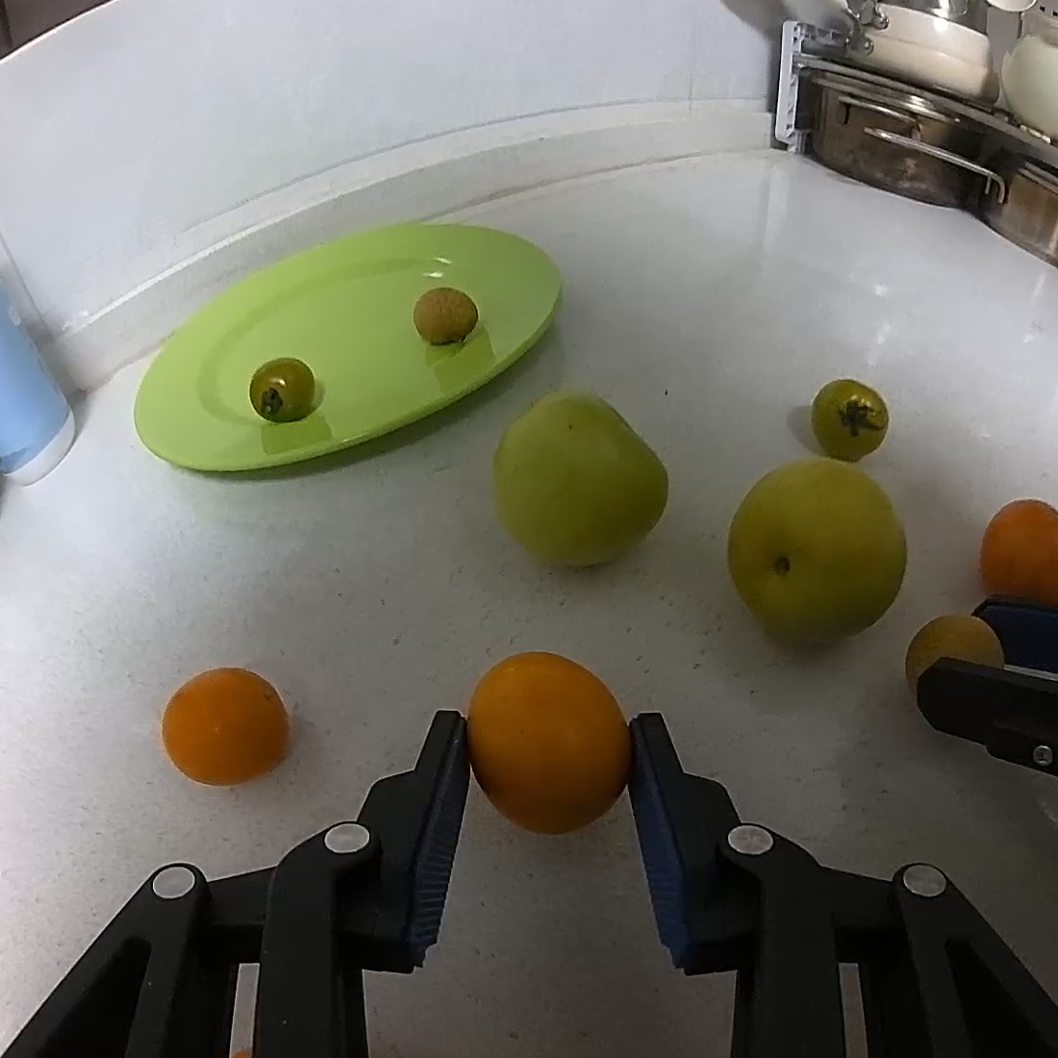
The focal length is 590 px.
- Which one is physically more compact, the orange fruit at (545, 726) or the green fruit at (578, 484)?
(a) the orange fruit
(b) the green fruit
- a
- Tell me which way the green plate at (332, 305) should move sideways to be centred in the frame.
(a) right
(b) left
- a
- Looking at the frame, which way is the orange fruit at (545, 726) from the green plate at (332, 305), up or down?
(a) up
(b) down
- b
